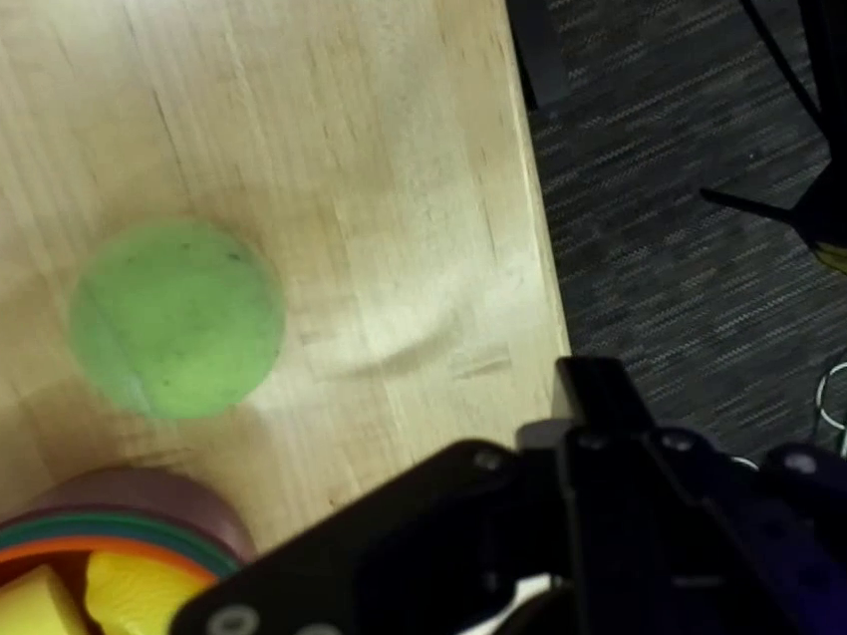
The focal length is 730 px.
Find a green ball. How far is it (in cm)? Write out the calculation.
Location: (177, 314)
Opposite edges: (103, 247), (247, 392)
Size in the image = sqrt((247 - 103)^2 + (392 - 247)^2) = 204 px
Physical size ≈ 7.0 cm
Distance from the camera = focal length * physical size / size in the image = 730 * 7.0 / 204 = 25.0 cm
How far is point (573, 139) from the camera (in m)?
1.260
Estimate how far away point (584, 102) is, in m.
1.245
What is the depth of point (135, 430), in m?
0.277
